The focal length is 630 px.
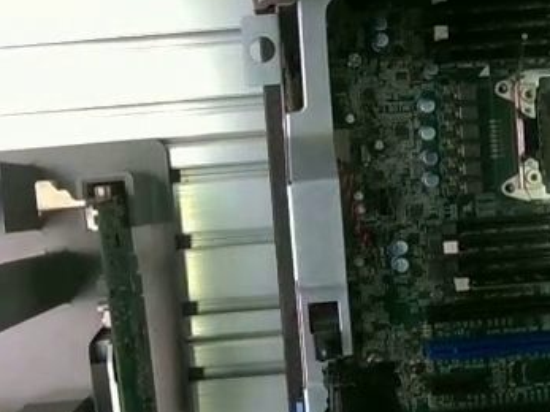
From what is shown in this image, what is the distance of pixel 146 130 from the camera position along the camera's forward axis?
374 millimetres

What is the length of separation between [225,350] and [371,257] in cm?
10.5

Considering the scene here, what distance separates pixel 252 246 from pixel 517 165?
0.521ft

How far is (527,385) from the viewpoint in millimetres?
346

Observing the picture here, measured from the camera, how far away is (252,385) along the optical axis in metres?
0.375

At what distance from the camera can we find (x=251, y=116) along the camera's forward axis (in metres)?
0.368

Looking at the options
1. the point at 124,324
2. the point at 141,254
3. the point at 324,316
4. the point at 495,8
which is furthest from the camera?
the point at 141,254

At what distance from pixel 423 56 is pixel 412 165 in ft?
0.200

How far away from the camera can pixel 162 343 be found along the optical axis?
0.373 m

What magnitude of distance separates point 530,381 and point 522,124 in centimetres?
14.6

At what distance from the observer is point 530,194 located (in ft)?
1.115

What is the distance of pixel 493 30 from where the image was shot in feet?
1.102

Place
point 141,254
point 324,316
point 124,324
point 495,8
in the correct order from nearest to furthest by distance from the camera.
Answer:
1. point 324,316
2. point 124,324
3. point 495,8
4. point 141,254

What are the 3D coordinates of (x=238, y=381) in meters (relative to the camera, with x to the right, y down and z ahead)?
(-0.021, 0.104, 0.375)

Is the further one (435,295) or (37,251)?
(37,251)

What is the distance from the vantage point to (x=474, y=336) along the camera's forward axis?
0.344m

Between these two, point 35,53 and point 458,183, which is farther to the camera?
point 35,53

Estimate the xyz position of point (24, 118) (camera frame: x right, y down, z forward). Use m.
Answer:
(-0.147, -0.052, 0.380)

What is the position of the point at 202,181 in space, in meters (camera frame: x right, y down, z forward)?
(-0.042, -0.014, 0.372)

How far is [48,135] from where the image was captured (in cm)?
37.9

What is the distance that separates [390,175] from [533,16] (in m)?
0.119

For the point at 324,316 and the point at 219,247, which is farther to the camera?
the point at 219,247

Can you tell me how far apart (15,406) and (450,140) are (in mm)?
298
